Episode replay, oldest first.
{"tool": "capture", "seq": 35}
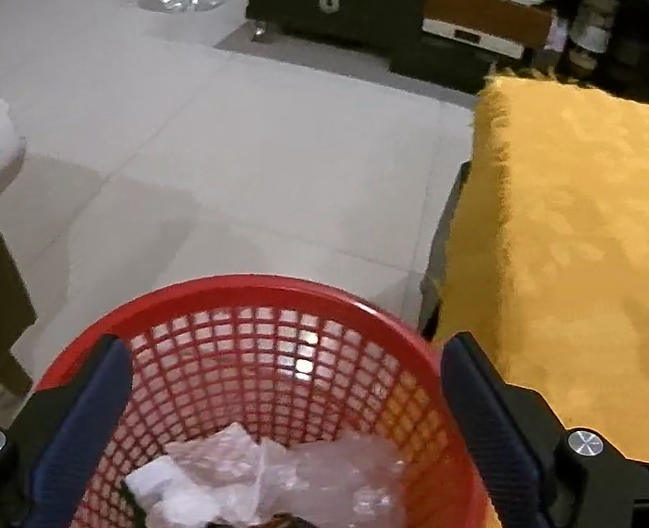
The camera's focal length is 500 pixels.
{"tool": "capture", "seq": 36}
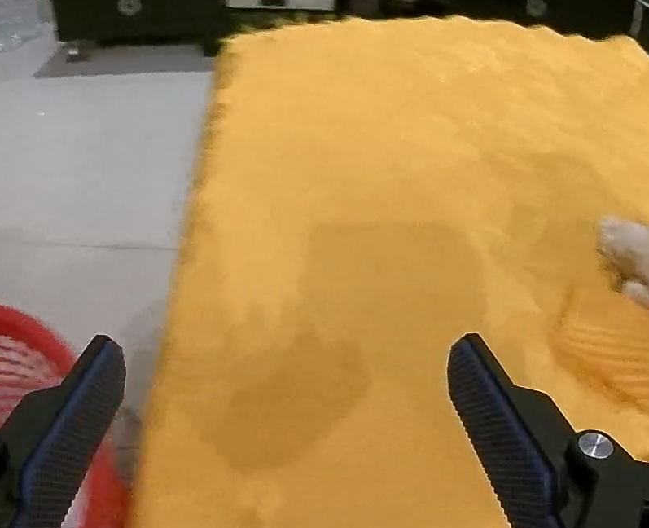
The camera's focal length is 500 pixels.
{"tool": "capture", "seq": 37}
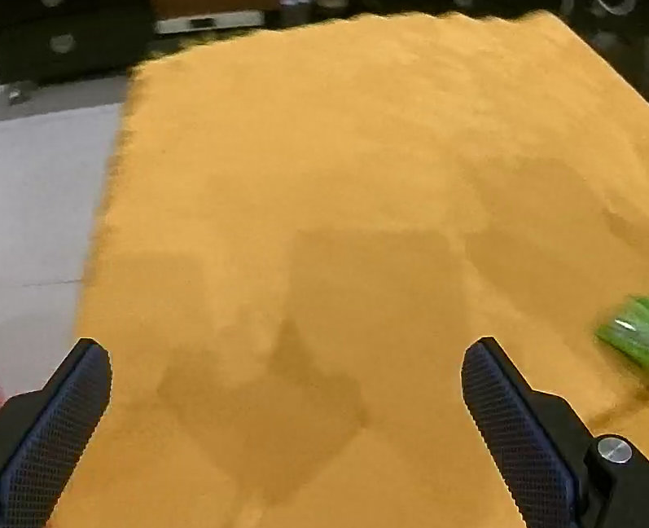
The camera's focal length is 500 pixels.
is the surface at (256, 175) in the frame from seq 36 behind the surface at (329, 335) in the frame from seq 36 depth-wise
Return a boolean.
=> True
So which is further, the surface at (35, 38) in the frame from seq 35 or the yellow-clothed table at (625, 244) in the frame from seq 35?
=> Farther: the surface at (35, 38) in the frame from seq 35
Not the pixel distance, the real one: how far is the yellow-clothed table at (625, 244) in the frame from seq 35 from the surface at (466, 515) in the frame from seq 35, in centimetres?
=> The distance is about 26.8 cm.
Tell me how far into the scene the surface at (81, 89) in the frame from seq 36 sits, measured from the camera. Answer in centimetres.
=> It's about 117.5 cm away.
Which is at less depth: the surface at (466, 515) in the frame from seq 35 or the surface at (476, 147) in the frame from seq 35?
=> I'd say the surface at (466, 515) in the frame from seq 35.
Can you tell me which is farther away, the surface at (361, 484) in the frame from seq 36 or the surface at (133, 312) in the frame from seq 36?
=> I'd go with the surface at (133, 312) in the frame from seq 36.
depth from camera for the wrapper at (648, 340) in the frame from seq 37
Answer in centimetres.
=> Roughly 22.8 cm from the viewpoint.
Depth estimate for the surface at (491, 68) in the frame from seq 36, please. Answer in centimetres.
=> That's 48.0 cm.
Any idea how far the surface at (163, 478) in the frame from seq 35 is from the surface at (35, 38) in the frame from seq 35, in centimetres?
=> Approximately 166.3 cm.
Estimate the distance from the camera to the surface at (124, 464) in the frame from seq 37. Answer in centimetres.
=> It's roughly 20.4 cm from the lens.
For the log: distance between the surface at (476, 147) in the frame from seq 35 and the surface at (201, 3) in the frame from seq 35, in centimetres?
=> Roughly 147.2 cm.
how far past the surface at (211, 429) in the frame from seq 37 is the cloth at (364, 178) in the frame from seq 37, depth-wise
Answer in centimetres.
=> 13.2 cm more distance.
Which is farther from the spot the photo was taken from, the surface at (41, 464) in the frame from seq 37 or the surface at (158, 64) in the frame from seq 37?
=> That's the surface at (158, 64) in the frame from seq 37.
